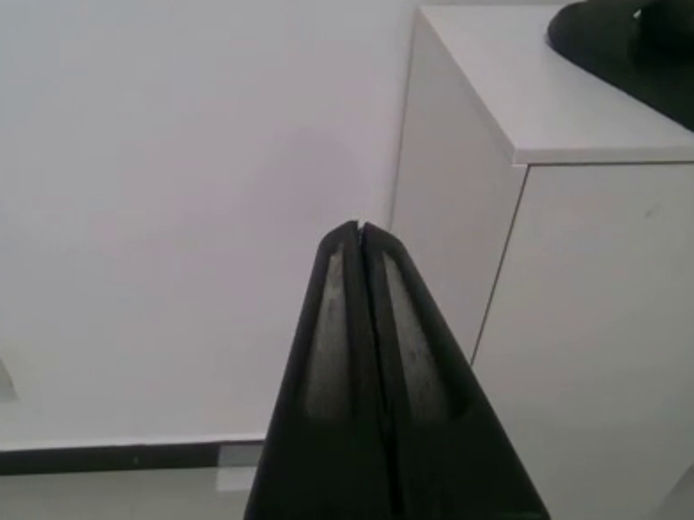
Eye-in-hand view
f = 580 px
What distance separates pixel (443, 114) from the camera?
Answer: Somewhere near 43.4 cm.
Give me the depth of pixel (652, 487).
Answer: The camera is 56.3 cm from pixel (652, 487).
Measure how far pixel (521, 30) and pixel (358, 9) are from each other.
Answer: Roughly 14.1 cm.
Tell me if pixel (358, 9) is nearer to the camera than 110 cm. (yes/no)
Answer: Yes.
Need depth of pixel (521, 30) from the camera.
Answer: Looks like 45.1 cm.
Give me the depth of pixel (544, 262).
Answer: Pixel (544, 262) sits about 34.4 cm away.
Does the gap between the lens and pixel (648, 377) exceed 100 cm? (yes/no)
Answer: No.
